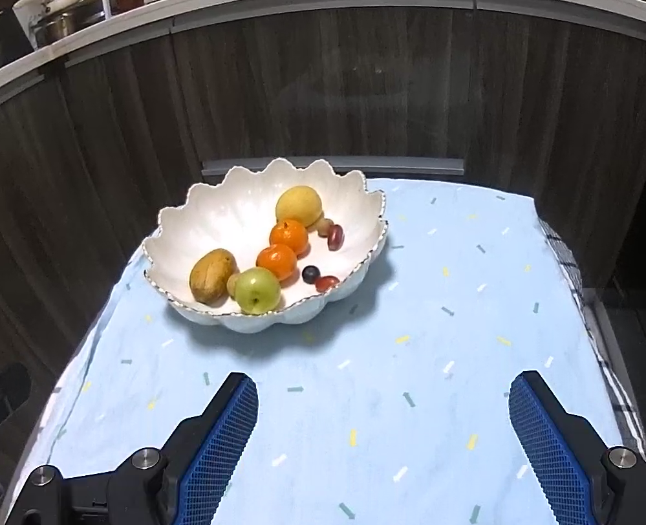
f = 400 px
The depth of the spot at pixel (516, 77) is 60.9 cm.
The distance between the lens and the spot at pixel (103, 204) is 103.1 cm.
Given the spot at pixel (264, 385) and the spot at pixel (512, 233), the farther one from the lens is the spot at pixel (512, 233).
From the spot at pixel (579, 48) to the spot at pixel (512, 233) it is 41.8 cm.
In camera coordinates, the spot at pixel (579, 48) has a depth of 53.3 cm.
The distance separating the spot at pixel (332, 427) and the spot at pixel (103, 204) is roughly 101.6 cm.
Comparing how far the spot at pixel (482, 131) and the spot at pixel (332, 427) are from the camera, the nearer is the spot at pixel (332, 427).
